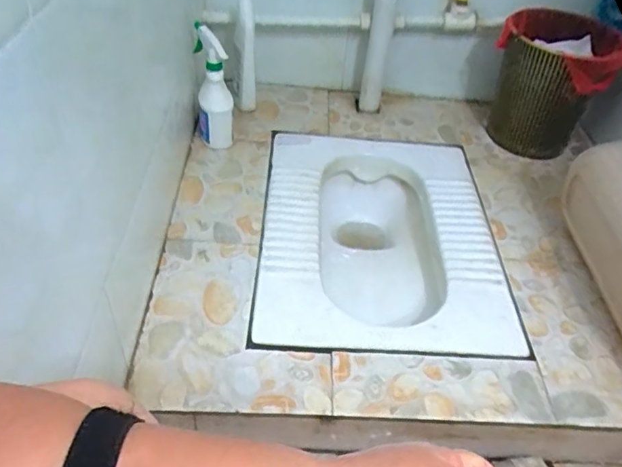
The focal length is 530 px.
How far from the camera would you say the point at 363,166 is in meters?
1.11

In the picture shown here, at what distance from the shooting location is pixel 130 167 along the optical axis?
0.66 metres

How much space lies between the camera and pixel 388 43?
3.742 ft

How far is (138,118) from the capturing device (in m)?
0.68

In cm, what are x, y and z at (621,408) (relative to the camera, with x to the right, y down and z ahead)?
(42.7, 24.1, 72.0)

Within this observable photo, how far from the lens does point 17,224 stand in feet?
1.25

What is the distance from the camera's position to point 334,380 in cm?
71.9

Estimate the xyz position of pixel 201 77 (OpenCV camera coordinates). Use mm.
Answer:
(-209, -297, 1008)

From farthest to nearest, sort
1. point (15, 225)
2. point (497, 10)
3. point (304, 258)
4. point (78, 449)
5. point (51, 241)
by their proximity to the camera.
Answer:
point (497, 10) > point (304, 258) > point (51, 241) > point (15, 225) > point (78, 449)

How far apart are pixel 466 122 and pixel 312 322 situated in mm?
673

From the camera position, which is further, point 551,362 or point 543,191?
point 543,191

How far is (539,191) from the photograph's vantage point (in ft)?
3.46

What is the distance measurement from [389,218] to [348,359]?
50.1 cm

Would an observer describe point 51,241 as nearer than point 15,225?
No

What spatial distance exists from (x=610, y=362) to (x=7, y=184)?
79.8 cm

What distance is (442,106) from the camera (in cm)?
124.1

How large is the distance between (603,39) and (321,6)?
0.61m

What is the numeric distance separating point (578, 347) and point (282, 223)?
0.51 meters

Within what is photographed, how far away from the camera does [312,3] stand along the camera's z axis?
3.907 feet

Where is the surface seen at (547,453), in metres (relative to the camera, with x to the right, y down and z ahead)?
(0.335, 0.311, 0.747)

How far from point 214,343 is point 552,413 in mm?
469

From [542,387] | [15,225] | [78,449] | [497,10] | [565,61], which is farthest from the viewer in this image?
[497,10]

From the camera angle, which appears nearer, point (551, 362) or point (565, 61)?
point (551, 362)
